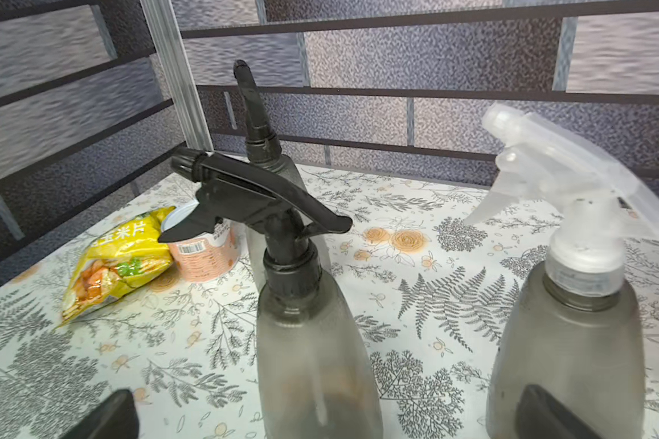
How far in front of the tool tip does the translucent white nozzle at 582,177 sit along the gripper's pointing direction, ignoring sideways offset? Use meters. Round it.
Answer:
approximately 0.09 meters
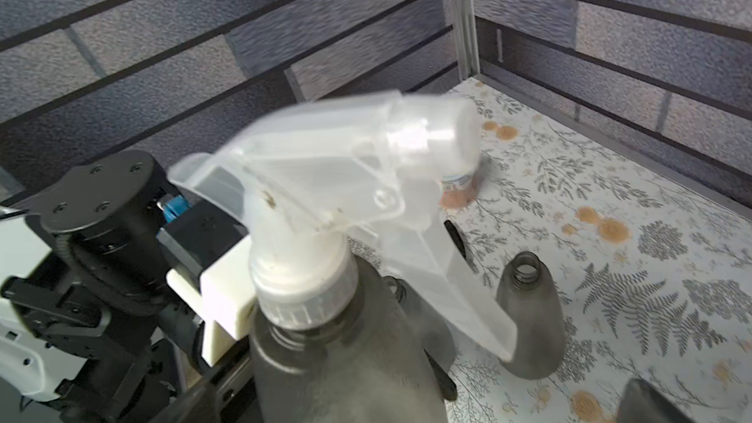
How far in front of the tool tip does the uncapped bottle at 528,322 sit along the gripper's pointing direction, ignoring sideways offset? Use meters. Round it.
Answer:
approximately 0.23 meters
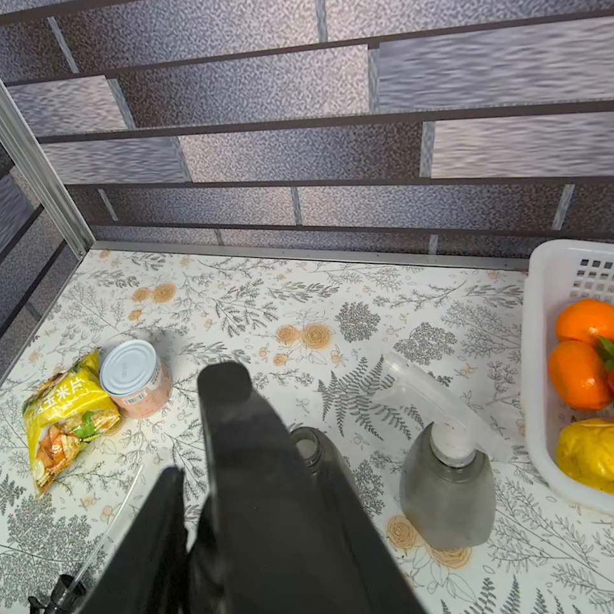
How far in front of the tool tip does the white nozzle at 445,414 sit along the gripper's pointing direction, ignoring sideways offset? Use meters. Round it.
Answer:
approximately 0.15 meters
